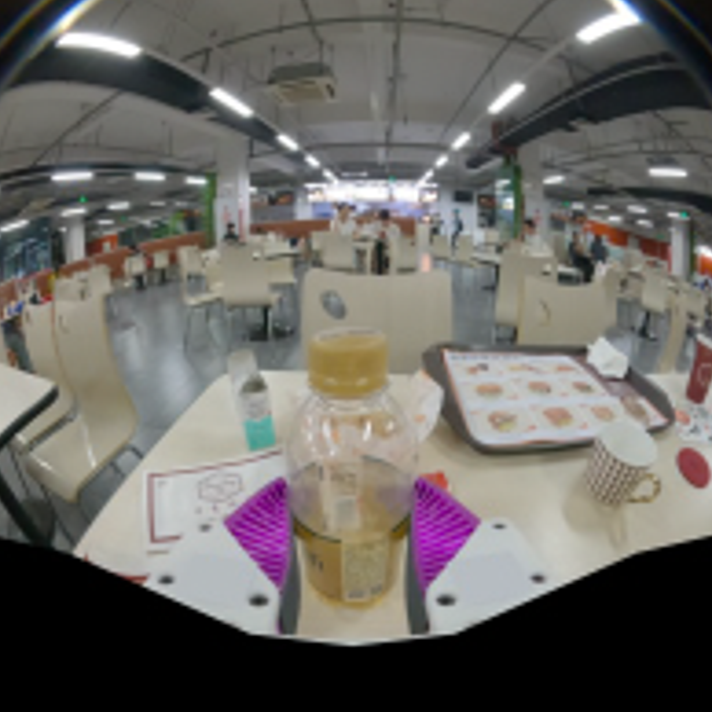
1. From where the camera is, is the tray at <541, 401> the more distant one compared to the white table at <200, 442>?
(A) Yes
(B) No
A
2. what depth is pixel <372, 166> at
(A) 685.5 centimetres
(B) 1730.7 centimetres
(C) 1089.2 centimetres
A
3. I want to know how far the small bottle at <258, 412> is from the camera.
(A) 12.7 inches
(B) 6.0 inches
A
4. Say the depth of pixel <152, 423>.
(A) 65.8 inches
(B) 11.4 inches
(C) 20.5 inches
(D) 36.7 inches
A
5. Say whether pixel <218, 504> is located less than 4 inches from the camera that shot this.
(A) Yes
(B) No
B
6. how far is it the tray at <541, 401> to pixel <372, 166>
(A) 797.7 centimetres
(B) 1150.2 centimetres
A
